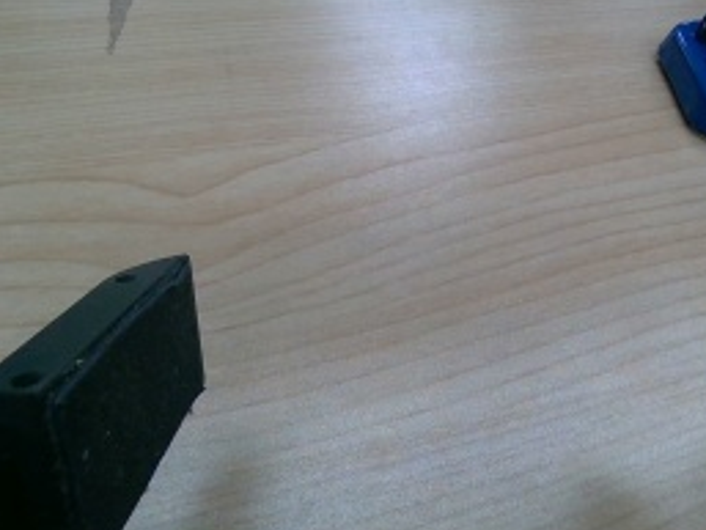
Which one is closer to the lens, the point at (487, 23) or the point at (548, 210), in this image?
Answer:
The point at (548, 210).
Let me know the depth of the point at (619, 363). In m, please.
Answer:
About 0.123 m.
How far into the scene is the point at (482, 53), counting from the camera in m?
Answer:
About 0.190 m.
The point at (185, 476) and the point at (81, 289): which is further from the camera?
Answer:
The point at (81, 289).
